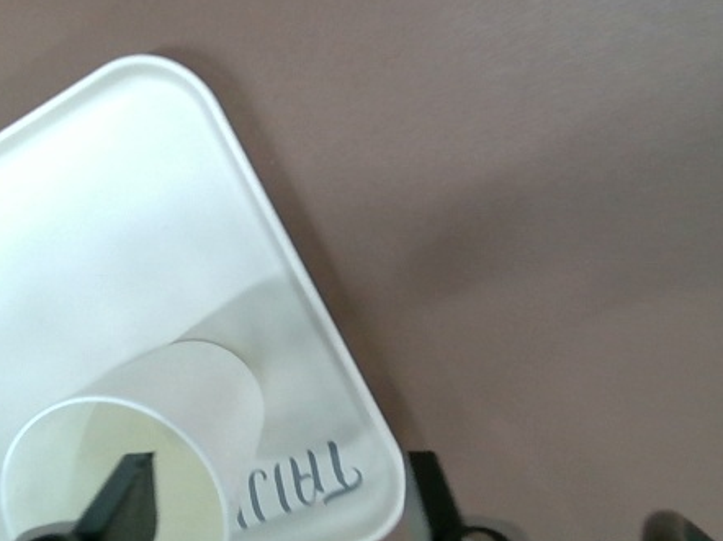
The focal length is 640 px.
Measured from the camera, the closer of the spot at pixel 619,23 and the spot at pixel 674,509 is the spot at pixel 619,23.
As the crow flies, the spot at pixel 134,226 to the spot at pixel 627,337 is 20.0 cm.
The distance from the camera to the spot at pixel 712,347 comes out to 24.9 cm.
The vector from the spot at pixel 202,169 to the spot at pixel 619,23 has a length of 16.3 cm.
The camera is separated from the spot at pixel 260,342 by 26.1 cm.
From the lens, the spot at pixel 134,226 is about 25.4 cm away.
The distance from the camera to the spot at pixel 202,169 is 24.6 cm.
